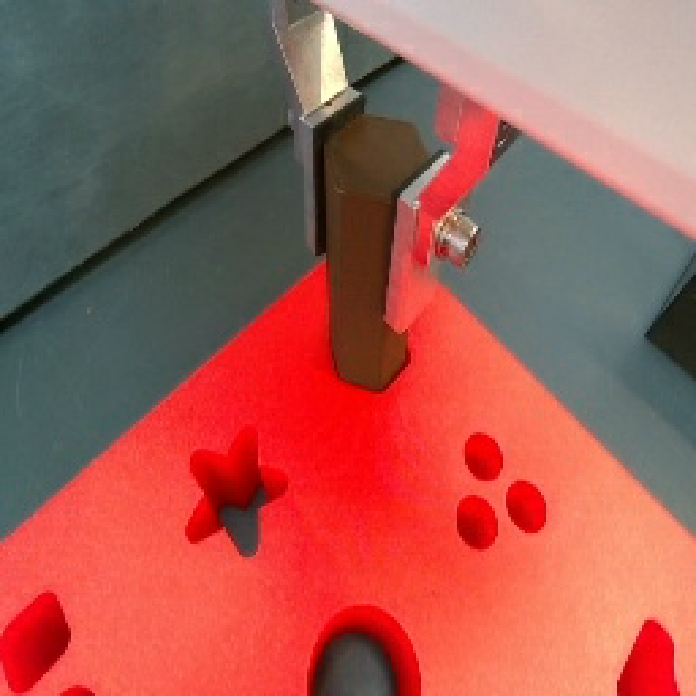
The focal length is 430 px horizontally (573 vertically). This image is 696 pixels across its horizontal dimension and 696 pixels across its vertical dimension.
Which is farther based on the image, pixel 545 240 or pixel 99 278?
pixel 545 240

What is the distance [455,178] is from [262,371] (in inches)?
4.08

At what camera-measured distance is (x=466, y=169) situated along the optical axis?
99mm

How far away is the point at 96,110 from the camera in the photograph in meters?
0.248

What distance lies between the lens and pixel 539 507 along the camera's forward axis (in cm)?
15.9

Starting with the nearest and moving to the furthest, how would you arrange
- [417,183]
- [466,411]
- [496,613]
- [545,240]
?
[417,183]
[496,613]
[466,411]
[545,240]

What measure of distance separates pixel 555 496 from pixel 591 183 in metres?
0.225

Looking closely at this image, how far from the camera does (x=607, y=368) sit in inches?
9.52

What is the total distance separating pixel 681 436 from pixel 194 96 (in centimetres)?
32.4

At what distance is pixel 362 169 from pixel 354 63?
25.3 centimetres

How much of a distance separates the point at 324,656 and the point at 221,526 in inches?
2.25

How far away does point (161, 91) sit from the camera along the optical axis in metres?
0.266

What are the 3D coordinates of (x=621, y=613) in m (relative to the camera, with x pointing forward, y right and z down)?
(0.142, 0.095, 0.066)

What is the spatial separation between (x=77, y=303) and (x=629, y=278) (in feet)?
1.123

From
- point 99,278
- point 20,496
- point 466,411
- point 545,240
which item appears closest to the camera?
point 466,411

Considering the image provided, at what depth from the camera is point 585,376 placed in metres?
0.239

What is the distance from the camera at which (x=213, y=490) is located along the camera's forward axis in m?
0.174

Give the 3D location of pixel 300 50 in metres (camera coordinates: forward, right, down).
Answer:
(0.116, -0.011, -0.062)

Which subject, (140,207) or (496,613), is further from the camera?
(140,207)

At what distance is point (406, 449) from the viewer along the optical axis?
0.165 metres

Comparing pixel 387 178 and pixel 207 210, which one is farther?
pixel 207 210

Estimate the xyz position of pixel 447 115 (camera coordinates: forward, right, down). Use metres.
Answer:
(0.100, 0.025, -0.042)

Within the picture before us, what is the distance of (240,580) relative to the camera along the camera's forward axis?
0.469 ft
